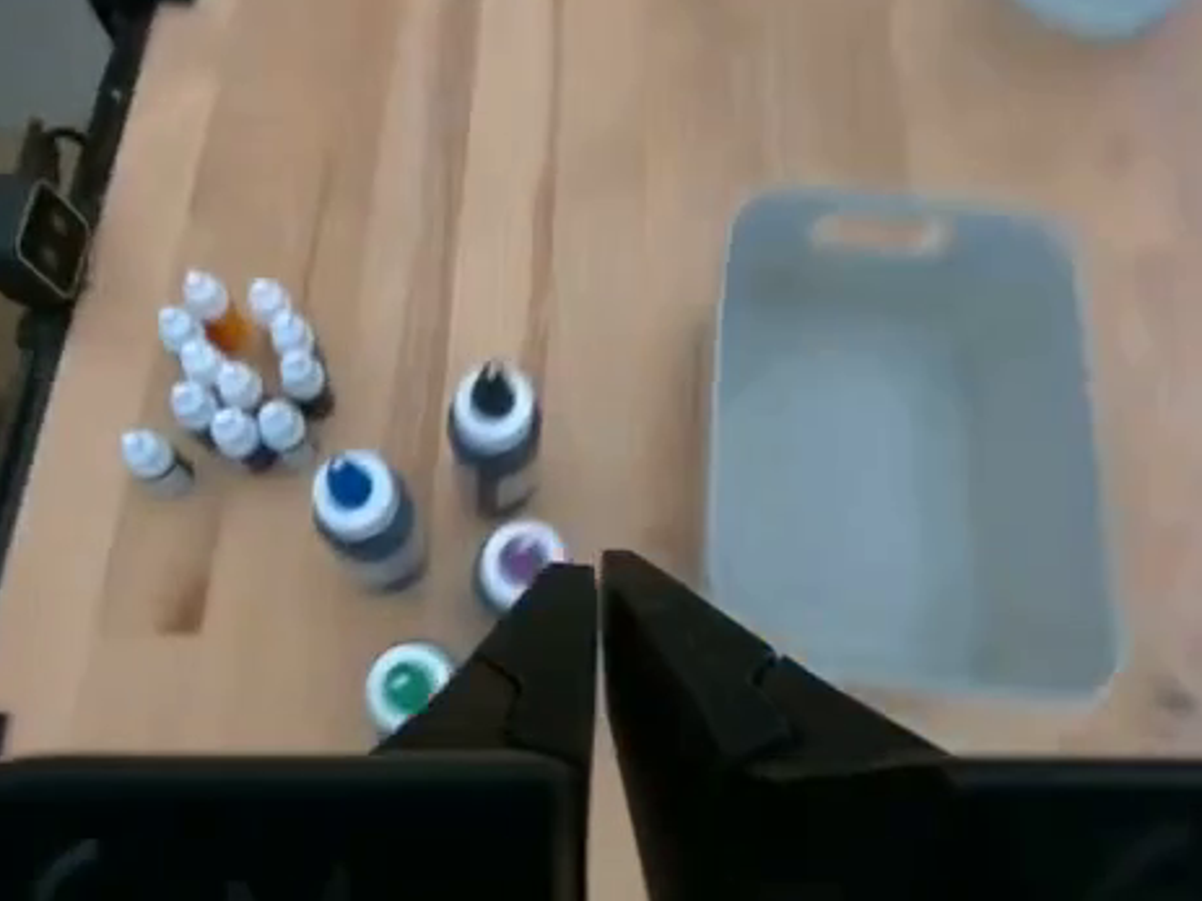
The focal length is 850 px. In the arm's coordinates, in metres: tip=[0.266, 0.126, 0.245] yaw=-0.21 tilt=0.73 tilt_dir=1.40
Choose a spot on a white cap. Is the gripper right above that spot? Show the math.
White cap: pixel (237, 377)
Where the gripper would land: (560, 711)
Error right in the image ~ -0.134 m
Error up in the image ~ 0.129 m
Image right, in the arm's axes = (cos(yaw), sin(yaw)) = (cos(-0.21), sin(-0.21)) = (0.978, -0.208)
Image up, in the arm's axes = (-sin(yaw), cos(yaw)) = (0.208, 0.978)
Move = error right * image right + error up * image up = -0.134 * (0.978, -0.208) + 0.129 * (0.208, 0.978) = (-0.104, 0.154) m
Goal = tip + move = (0.266, 0.126) + (-0.104, 0.154) = (0.162, 0.280) m
Distance to move = sqrt((-0.104)**2 + 0.154**2) = 0.186 m
Lined up (within 0.02 m)? 0.186 >= 0.02, so no
